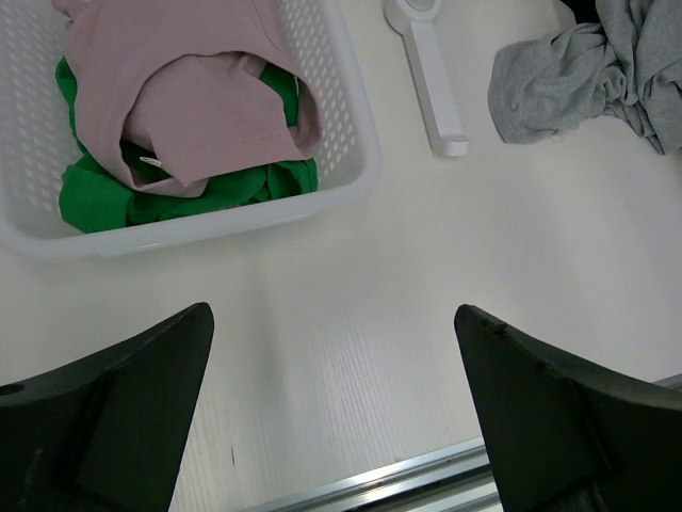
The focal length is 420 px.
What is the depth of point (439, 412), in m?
0.379
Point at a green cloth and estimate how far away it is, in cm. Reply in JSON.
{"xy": [96, 203], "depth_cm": 29.0}
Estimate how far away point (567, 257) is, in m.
0.443
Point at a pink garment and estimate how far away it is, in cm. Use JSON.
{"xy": [166, 69], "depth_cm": 30.0}
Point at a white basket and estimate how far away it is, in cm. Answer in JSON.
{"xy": [38, 148], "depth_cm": 30.4}
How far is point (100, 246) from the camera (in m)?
0.259
